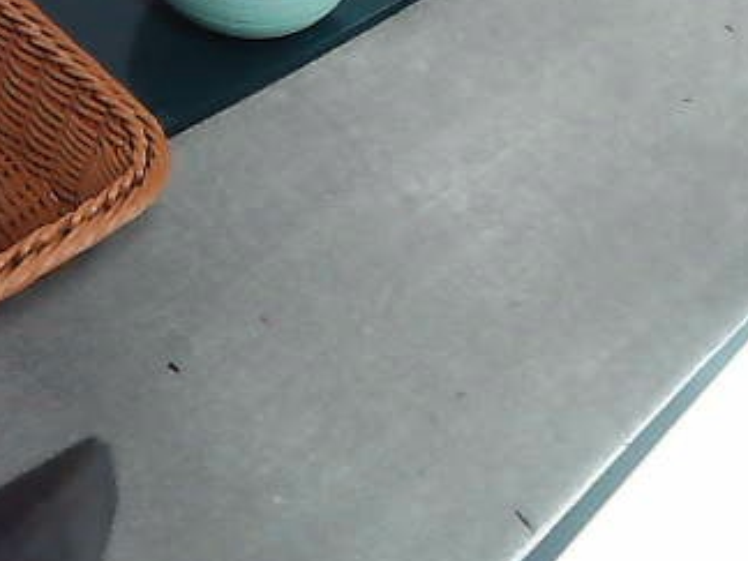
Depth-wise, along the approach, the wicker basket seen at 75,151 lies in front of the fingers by 319 millimetres.
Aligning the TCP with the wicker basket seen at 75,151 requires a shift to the left.
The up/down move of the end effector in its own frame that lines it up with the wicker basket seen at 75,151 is 61 millimetres down.
